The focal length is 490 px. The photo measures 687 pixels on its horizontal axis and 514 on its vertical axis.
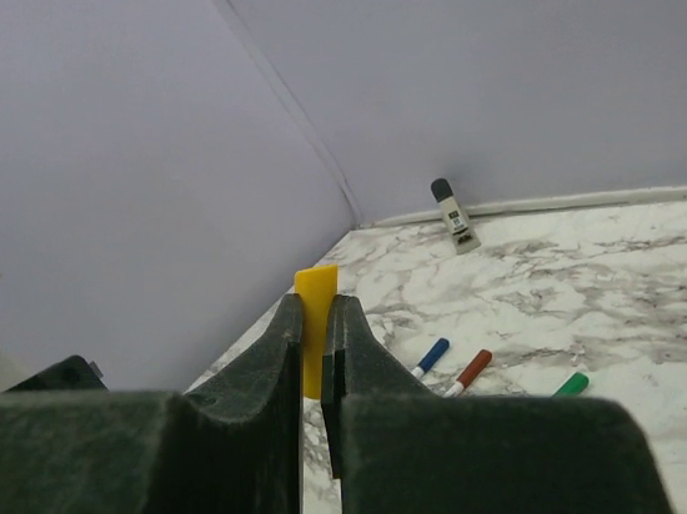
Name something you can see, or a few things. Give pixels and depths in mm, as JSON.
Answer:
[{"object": "yellow cap", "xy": [315, 342], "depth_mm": 122}, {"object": "red-ended pen", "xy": [472, 369], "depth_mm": 449}, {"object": "blue-ended pen", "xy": [432, 356], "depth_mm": 494}, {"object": "green-ended pen", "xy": [571, 383], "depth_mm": 381}]

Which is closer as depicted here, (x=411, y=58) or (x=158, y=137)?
(x=411, y=58)

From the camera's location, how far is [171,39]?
74.4cm

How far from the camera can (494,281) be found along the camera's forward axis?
56.1 cm

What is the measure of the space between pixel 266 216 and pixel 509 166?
40.3 centimetres

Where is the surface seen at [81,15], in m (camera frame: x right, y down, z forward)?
(-0.361, -0.334, 0.664)

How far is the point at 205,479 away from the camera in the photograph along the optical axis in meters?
0.038

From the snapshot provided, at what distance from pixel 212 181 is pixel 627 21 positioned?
23.25 inches

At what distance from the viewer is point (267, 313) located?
2.645 ft

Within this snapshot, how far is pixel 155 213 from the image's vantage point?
0.728 meters

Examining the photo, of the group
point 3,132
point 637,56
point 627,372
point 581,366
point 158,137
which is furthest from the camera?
point 158,137

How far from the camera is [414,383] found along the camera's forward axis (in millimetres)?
82

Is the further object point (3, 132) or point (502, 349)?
point (3, 132)

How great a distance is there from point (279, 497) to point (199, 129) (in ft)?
2.547

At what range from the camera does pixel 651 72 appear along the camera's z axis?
19.31 inches

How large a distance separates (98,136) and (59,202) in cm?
10.7

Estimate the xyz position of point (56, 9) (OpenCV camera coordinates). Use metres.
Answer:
(-0.385, -0.333, 0.645)

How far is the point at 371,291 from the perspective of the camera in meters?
0.688
